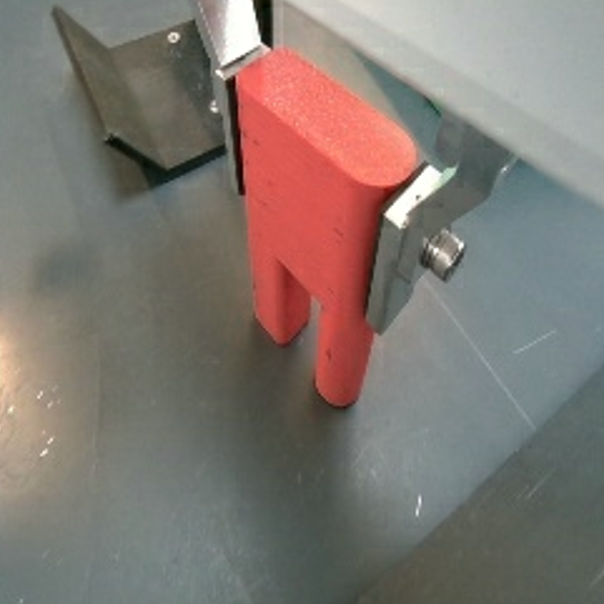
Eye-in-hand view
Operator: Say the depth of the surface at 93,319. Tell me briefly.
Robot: 200 millimeters, roughly.
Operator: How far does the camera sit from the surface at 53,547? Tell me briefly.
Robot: Roughly 154 millimeters.
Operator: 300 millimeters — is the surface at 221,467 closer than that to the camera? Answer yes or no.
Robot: Yes
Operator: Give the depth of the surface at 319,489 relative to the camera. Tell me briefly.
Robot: The surface at 319,489 sits about 170 millimeters away.
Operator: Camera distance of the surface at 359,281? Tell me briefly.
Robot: 132 millimeters from the camera.
